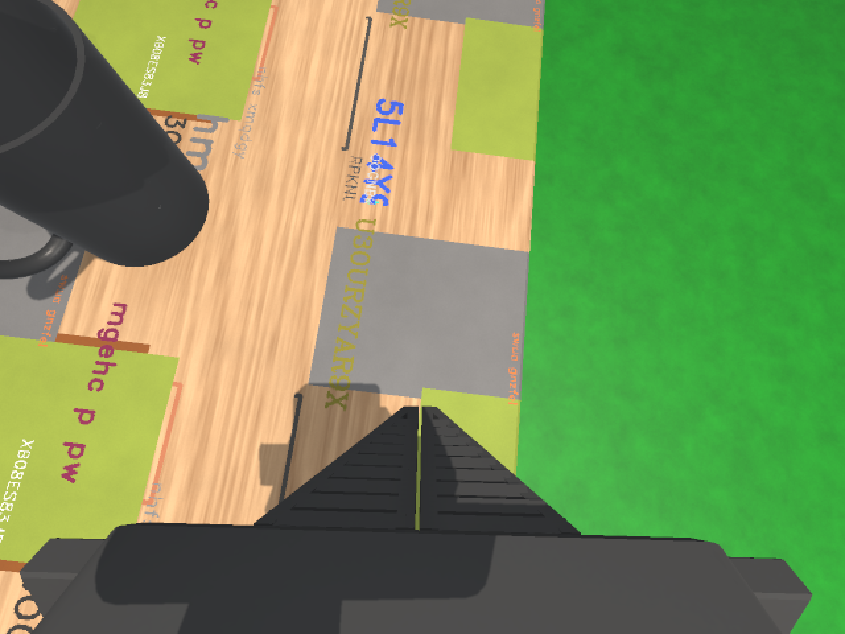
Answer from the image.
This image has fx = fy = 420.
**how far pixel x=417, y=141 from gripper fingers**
9.2 inches

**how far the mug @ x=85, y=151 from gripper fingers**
7.2 inches

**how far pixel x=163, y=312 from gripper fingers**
8.5 inches

